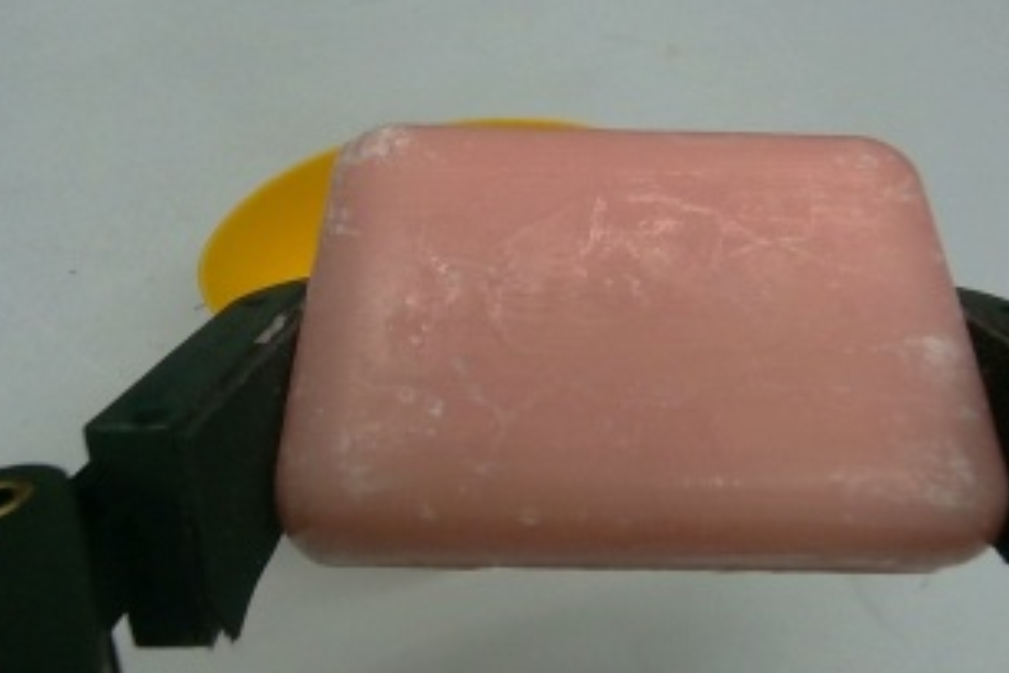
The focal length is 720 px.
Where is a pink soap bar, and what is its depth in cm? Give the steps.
Pixel: (638, 374)
Opposite edges: (302, 345), (972, 351)
Apparent size = √((972 - 302)² + (351 - 345)²) = 670 px
Physical size ≈ 7.1 cm
Distance = focal length · physical size / apparent size = 720 · 7.1 / 670 = 7.6 cm
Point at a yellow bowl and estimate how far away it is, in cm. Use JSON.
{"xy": [262, 242], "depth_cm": 18.0}
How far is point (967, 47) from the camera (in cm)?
32.2
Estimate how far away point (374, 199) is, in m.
0.082
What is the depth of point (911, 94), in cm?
30.1
